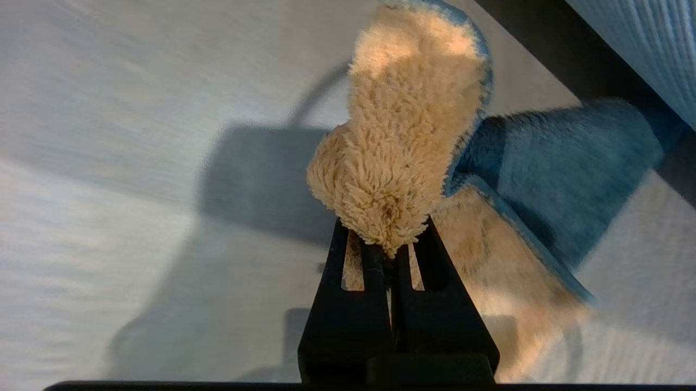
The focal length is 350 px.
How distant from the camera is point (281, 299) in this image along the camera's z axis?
19.1 cm

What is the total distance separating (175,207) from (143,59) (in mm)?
82

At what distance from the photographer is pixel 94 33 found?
0.191m

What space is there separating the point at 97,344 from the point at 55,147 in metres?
0.111

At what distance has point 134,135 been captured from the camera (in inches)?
7.85

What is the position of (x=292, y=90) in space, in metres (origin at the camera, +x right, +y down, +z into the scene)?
(-0.029, -0.058, 0.188)

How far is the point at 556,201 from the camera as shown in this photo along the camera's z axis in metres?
0.171

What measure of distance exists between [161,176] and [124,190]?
0.023 meters

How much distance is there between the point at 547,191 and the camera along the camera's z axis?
6.68 inches

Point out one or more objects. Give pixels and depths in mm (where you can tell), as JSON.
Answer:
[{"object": "floor", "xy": [109, 162], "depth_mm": 202}, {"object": "cloth", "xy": [402, 135]}]

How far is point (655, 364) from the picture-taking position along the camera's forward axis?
0.672ft

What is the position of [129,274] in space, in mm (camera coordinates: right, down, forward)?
(-116, 40, 188)

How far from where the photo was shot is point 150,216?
201 mm

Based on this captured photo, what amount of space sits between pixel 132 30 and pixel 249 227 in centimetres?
12.2

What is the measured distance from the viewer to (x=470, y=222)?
0.535 feet
